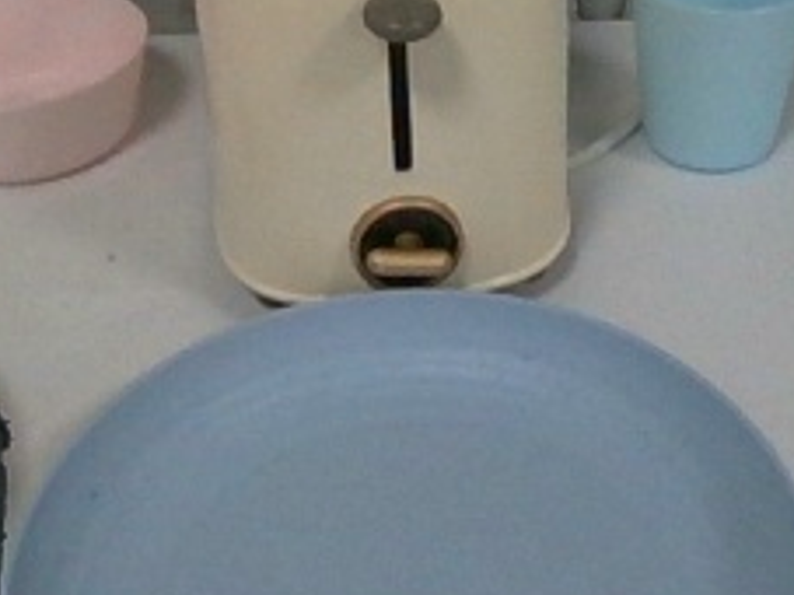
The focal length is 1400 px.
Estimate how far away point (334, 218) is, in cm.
48.4
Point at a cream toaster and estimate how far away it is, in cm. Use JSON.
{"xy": [383, 5], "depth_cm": 42.6}
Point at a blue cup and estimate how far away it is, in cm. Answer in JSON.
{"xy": [732, 29], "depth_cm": 56.0}
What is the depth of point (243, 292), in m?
0.54
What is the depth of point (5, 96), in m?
0.66
